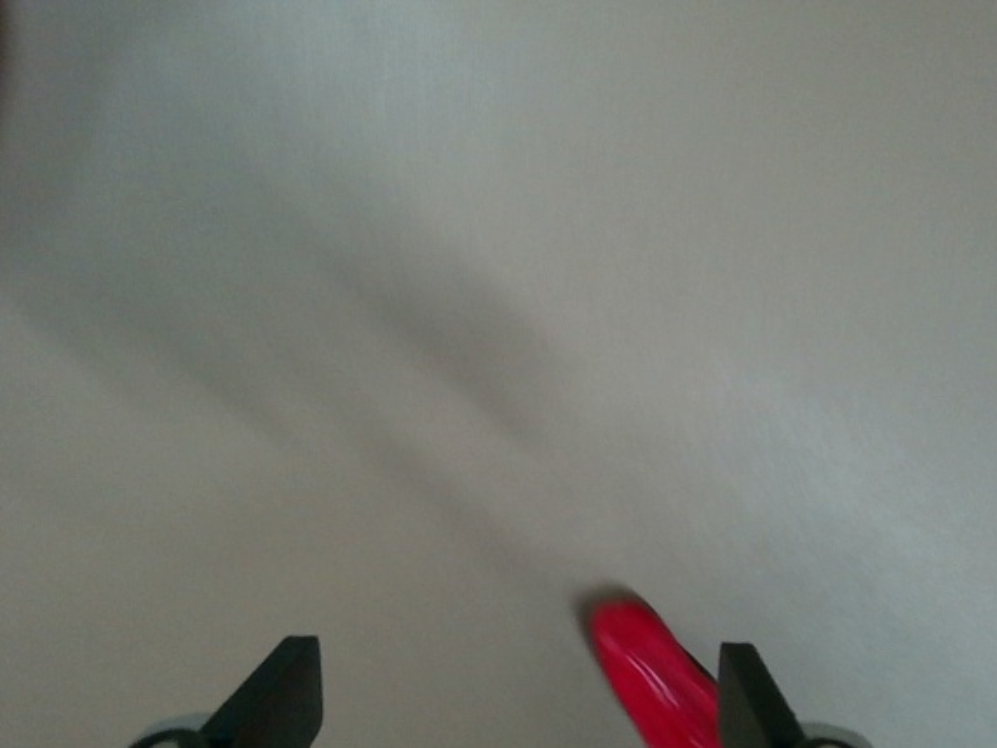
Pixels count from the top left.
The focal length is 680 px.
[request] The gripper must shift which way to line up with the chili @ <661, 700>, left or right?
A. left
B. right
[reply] B
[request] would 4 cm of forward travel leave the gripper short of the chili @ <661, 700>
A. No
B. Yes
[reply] B
